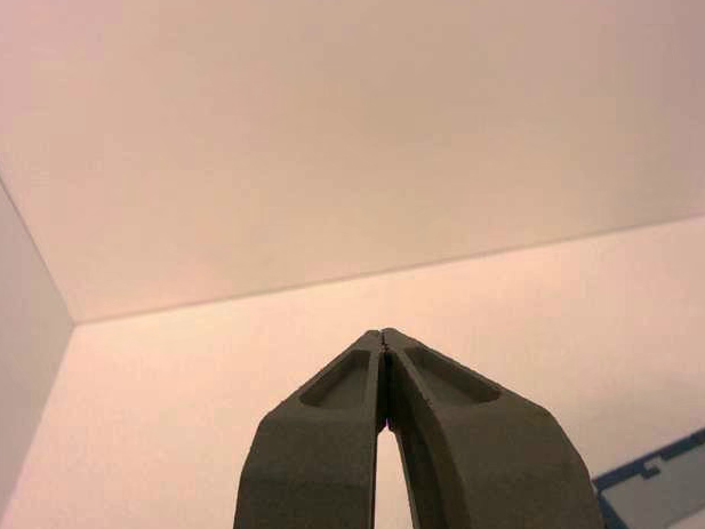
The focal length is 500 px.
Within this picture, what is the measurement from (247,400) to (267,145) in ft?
0.954

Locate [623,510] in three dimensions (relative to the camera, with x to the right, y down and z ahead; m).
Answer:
(0.194, 0.176, 0.352)

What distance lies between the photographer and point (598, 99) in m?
0.621

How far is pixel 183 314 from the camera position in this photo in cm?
66.2

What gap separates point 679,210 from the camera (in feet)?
2.480

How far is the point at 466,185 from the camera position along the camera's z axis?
65.6cm

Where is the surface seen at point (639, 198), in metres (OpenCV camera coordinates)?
(0.420, -0.097, 0.724)

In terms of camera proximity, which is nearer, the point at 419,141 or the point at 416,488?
the point at 416,488

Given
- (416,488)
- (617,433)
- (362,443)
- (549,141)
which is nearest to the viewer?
(362,443)

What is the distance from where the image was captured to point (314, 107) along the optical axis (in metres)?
0.559

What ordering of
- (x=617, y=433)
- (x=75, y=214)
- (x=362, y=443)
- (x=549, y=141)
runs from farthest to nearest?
(x=549, y=141)
(x=75, y=214)
(x=617, y=433)
(x=362, y=443)

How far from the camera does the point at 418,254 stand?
27.81 inches

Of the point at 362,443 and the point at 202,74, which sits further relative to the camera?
the point at 202,74

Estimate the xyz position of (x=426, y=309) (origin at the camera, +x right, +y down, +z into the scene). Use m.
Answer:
(0.096, 0.058, 0.644)

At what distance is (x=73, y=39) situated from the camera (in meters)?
0.475

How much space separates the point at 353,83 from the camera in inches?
21.71

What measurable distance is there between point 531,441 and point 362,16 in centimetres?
52.4

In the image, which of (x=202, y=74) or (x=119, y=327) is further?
(x=119, y=327)

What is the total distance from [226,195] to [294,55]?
18.2 centimetres

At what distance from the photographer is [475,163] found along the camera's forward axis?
0.640m

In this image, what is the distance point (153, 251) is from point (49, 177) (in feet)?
0.463

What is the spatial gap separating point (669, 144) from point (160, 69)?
2.159ft

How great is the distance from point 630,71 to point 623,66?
0.013 m
